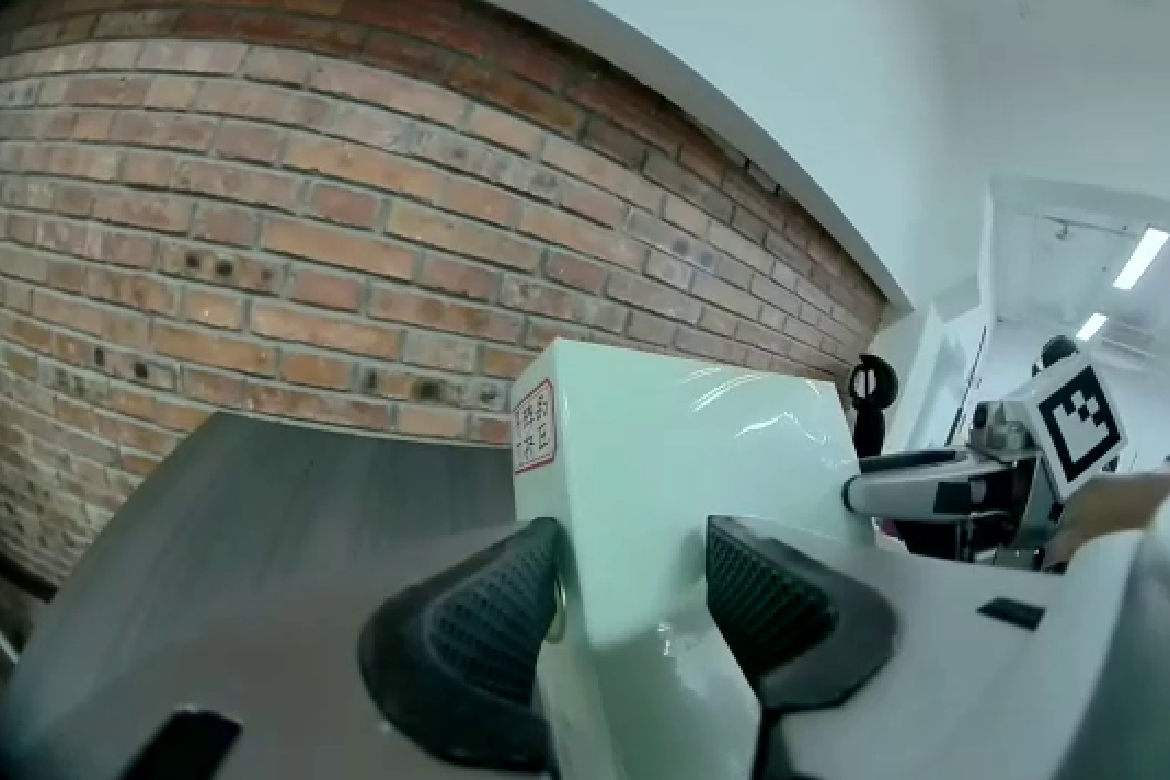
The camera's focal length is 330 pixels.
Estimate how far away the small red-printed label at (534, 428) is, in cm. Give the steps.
Real span: about 2.6 cm
Opposite edges: (534, 391), (534, 467)
Apparent span = 467 - 391 = 76 px
Distance = focal length * real span / apparent span = 330 * 2.6 / 76 = 11.3 cm
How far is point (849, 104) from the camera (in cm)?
59.0
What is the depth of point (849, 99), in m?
0.58
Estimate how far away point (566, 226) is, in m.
0.51
